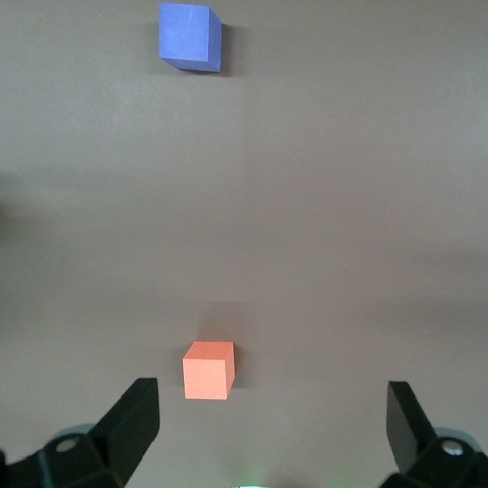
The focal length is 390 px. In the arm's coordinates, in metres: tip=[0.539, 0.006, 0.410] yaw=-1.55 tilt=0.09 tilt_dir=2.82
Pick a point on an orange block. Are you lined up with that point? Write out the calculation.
Orange block: at (208, 361)
Spot straight below the gripper: (300, 230)
Gap right in the image ≈ -0.131 m
Gap up in the image ≈ -0.177 m
Image right, in the arm's axes = (cos(yaw), sin(yaw)) = (cos(-1.55), sin(-1.55)) = (0.021, -1.000)
Image up, in the arm's axes = (-sin(yaw), cos(yaw)) = (1.000, 0.021)
Move = gap right × image right + gap up × image up = -0.131 × (0.021, -1.000) + (-0.177) × (1.000, 0.021) = (-0.180, 0.127) m
Target = tip + move = (0.539, 0.006) + (-0.180, 0.127) = (0.359, 0.133) m
Length of the move = √((-0.180)² + 0.127²) = 0.220 m
Lined up (within 0.02 m)? 0.220 ≥ 0.02, so no
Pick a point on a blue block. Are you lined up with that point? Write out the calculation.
Blue block: at (190, 27)
Spot straight below the gripper: (300, 230)
Gap right in the image ≈ -0.124 m
Gap up in the image ≈ 0.252 m
Image right, in the arm's axes = (cos(yaw), sin(yaw)) = (cos(-1.55), sin(-1.55)) = (0.021, -1.000)
Image up, in the arm's axes = (-sin(yaw), cos(yaw)) = (1.000, 0.021)
Move = gap right × image right + gap up × image up = -0.124 × (0.021, -1.000) + 0.252 × (1.000, 0.021) = (0.249, 0.129) m
Target = tip + move = (0.539, 0.006) + (0.249, 0.129) = (0.788, 0.135) m
Length of the move = √(0.249² + 0.129²) = 0.280 m
Lined up (within 0.02 m)? 0.280 ≥ 0.02, so no
